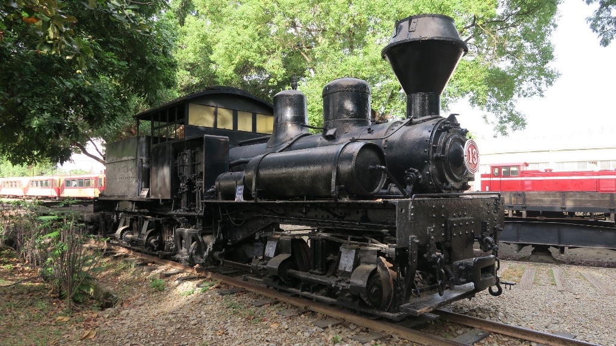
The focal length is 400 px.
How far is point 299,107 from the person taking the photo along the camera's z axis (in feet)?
23.0

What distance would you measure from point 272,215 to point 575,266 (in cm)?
700

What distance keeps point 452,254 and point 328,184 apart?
168 centimetres

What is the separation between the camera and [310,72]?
56.5 feet

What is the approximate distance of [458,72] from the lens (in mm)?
12953

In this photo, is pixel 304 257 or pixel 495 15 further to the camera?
pixel 495 15

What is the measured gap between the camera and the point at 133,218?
9656 mm

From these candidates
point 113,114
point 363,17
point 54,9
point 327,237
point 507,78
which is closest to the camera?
point 54,9

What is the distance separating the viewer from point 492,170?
1605 cm

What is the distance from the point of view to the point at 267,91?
20.0m

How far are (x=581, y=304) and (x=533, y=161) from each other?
26.0 metres

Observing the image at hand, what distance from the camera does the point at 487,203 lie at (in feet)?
17.9

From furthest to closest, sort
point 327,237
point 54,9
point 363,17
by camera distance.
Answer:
point 363,17 → point 327,237 → point 54,9

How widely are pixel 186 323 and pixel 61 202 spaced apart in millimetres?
4792

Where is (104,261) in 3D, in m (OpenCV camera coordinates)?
(-4.44, 1.93, 8.70)

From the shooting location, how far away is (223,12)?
1920cm

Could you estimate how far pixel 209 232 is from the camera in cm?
742

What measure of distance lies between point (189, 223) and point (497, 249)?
539 cm

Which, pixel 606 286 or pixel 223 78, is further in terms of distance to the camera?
pixel 223 78

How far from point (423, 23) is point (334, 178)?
102 inches

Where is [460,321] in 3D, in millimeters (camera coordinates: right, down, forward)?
(1818, 1775, 4746)

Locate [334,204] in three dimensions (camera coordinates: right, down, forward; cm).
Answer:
(33, 40, 509)

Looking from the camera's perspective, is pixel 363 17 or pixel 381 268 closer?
pixel 381 268
